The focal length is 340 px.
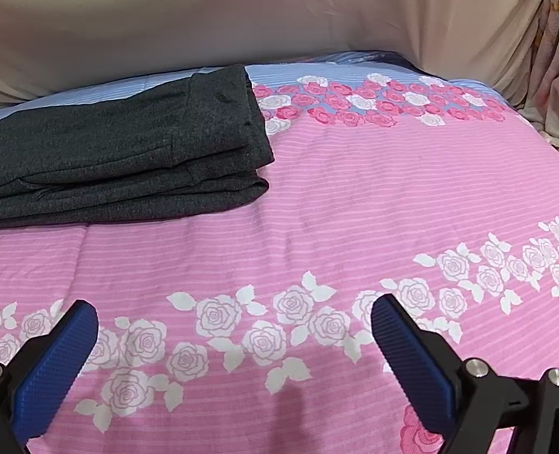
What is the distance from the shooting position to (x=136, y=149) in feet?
0.640

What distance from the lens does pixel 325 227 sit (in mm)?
215

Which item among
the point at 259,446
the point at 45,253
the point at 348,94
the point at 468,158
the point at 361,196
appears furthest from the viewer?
the point at 348,94

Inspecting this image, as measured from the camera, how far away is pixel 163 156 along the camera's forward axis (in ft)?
0.642

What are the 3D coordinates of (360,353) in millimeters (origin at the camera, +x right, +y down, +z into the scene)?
(40, 61, 151)

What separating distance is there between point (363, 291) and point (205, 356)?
0.089 meters

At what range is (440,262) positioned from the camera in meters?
0.195

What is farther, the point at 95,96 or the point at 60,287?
the point at 95,96

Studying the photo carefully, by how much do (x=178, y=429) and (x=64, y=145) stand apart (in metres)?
0.223

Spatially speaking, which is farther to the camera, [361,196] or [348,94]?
[348,94]

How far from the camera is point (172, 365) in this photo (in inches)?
5.55

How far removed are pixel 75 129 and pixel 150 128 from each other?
9.6cm

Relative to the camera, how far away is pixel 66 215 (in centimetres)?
20.2

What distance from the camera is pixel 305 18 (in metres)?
0.391

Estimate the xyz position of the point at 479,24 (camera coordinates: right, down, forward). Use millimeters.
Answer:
(319, -294, 377)

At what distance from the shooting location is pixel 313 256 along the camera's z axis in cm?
19.6

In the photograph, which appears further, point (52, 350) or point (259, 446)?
point (259, 446)

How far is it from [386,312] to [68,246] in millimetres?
193

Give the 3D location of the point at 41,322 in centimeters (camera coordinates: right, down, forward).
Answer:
(-12.8, 5.6, 14.7)

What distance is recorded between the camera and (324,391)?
0.137 m

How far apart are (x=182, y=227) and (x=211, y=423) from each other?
126mm

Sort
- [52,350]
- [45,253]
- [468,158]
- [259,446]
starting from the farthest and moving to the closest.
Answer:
[468,158], [45,253], [259,446], [52,350]

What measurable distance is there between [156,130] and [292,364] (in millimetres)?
168
